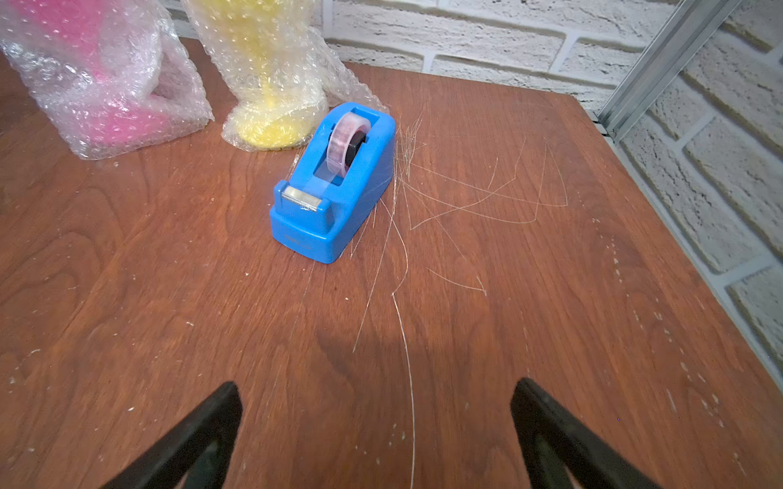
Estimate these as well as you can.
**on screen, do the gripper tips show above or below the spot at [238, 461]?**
above

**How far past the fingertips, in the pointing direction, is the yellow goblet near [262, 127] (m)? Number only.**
0.185

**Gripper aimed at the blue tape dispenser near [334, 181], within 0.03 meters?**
no

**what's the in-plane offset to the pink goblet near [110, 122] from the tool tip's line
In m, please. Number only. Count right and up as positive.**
[-0.206, +0.070]

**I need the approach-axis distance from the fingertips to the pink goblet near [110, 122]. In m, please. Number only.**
0.158

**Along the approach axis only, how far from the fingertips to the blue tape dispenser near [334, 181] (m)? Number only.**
0.123

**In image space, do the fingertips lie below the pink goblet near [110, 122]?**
yes

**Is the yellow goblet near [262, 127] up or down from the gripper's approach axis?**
up

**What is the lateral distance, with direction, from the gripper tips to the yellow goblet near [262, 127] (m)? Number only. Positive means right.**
-0.102

